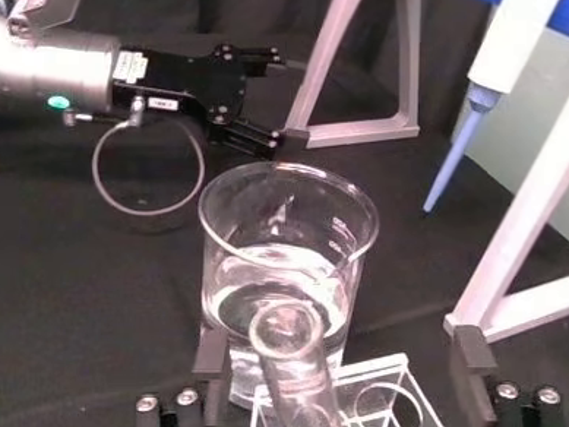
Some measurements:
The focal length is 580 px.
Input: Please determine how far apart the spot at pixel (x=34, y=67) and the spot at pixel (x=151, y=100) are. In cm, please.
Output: around 8.2 cm
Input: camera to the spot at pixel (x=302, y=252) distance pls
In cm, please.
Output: around 36.3 cm
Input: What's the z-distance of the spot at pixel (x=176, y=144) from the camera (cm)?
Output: around 57.7 cm
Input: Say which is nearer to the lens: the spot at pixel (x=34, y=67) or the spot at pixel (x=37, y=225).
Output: the spot at pixel (x=34, y=67)
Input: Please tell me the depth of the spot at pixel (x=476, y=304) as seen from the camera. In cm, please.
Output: around 39.2 cm
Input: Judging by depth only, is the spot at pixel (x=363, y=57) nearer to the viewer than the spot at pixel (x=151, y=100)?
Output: no
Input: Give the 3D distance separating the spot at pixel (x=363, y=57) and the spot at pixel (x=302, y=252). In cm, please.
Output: around 70.9 cm
